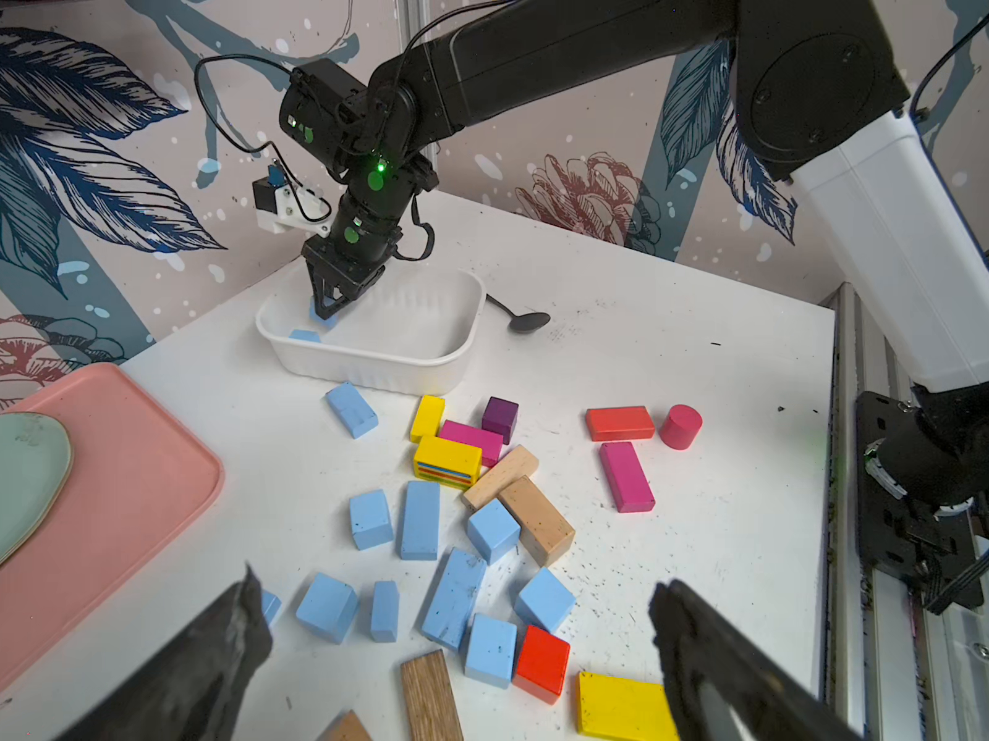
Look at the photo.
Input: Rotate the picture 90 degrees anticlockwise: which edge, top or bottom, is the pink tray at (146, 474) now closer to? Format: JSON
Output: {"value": "bottom"}
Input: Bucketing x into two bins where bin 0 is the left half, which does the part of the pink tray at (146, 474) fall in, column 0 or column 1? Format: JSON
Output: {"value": "column 0"}
